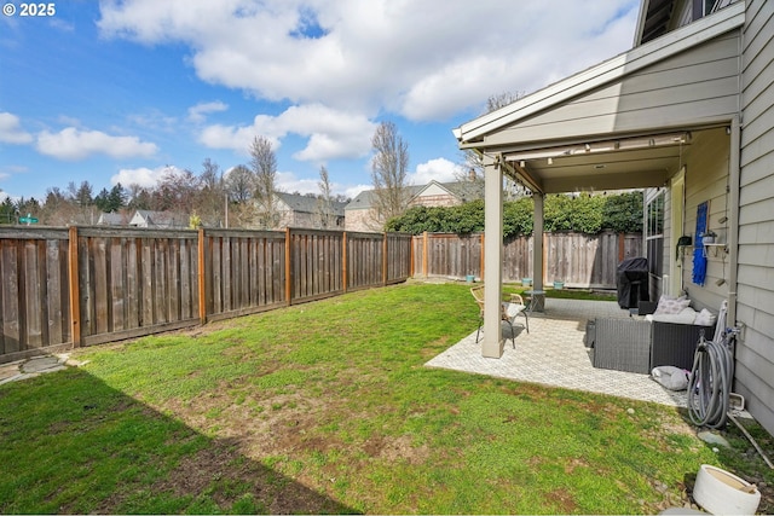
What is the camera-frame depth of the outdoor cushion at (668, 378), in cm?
365.6
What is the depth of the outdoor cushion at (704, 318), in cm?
377.1
